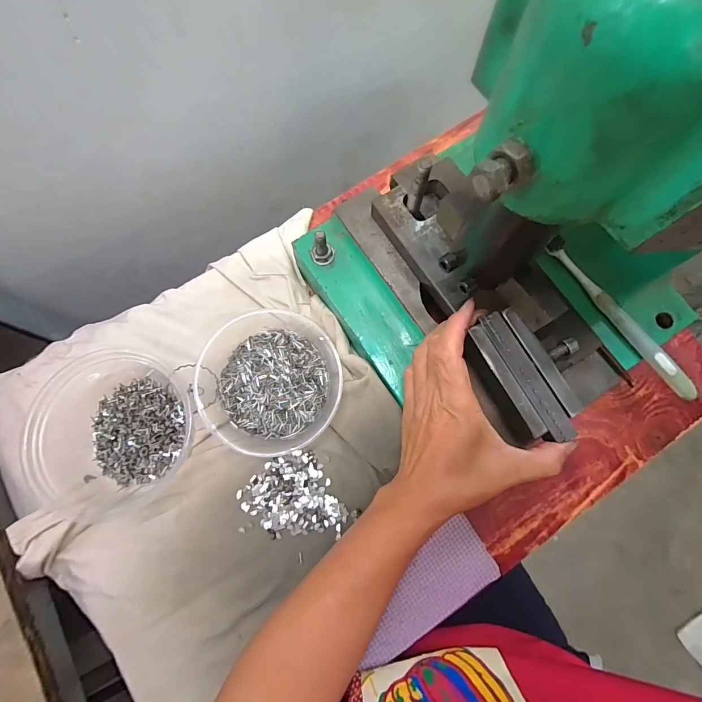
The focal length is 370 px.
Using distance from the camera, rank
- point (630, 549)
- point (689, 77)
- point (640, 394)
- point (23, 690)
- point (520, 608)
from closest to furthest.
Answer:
point (689, 77), point (23, 690), point (640, 394), point (520, 608), point (630, 549)

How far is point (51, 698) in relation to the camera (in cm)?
27.7

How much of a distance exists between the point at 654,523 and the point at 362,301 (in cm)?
118.3

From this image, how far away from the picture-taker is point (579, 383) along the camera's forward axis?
300 mm

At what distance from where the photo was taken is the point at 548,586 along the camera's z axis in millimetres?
942

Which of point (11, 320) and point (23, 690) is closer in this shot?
point (23, 690)

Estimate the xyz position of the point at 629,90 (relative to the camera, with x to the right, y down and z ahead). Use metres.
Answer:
(0.076, -0.071, 0.105)

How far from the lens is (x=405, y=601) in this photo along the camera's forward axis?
31.6cm

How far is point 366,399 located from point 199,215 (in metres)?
0.400

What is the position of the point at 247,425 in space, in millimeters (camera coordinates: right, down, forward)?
(-91, 66, 327)

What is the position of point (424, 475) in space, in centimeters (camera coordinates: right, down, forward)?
(4.8, 8.3, 24.6)

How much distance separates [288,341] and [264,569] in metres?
0.200

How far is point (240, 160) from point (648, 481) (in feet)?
4.116

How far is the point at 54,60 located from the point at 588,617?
1396mm

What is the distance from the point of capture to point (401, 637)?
31.2 centimetres

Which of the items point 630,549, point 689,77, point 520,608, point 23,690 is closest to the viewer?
point 689,77

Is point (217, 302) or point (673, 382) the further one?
point (217, 302)

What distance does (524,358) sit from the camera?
0.854 feet

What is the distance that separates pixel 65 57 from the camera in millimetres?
307

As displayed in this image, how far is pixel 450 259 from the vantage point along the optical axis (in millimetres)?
255

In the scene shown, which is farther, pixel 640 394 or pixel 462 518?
pixel 640 394

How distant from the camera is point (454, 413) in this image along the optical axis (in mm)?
238

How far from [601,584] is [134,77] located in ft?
4.447
